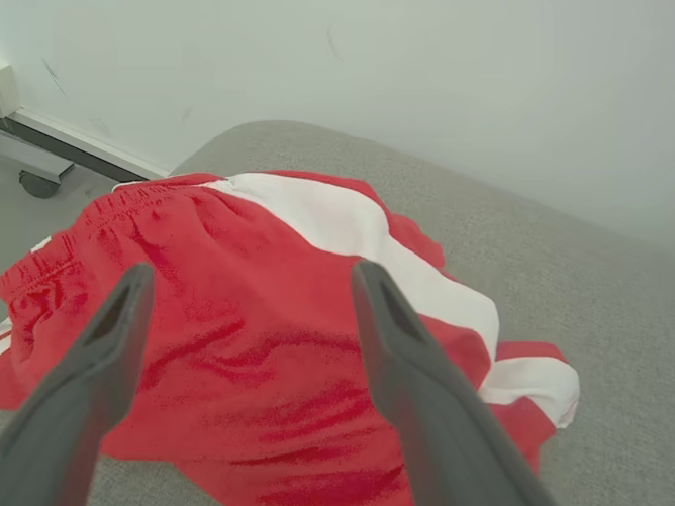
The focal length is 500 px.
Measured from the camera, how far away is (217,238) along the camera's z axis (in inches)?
8.81

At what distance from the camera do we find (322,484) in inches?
8.01

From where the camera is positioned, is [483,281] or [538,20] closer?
[483,281]

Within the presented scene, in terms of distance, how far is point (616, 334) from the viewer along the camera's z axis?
35.4 centimetres

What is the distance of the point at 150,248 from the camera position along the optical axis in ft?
0.70

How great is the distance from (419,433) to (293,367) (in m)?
0.14

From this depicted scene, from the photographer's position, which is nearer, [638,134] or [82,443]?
[82,443]

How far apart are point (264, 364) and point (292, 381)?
0.01m

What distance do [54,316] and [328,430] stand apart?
0.430 feet

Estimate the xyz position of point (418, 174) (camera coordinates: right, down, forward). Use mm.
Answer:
(70, -71, 463)

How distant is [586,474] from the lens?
27.0 centimetres

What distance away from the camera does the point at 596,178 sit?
566mm

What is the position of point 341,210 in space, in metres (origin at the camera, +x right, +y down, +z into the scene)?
(0.001, -0.021, 0.248)

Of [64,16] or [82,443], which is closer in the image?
[82,443]

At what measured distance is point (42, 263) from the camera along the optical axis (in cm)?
20.9

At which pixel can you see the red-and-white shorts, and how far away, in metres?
(248, 363), 0.202 metres

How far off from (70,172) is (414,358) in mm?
931

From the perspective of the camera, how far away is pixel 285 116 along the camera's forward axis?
625 mm
